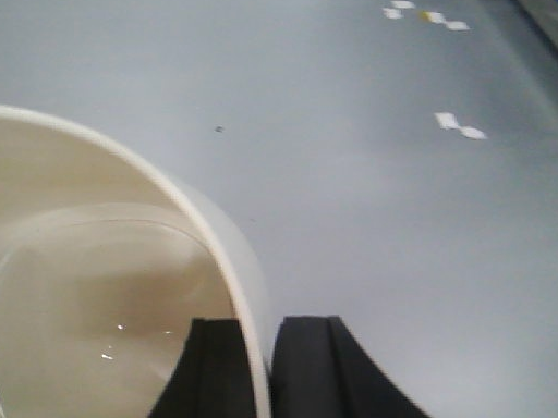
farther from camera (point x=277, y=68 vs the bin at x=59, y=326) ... point x=277, y=68
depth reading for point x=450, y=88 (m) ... 1.71
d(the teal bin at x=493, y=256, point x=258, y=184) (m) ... No teal bin in view
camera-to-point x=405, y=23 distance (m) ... 1.93
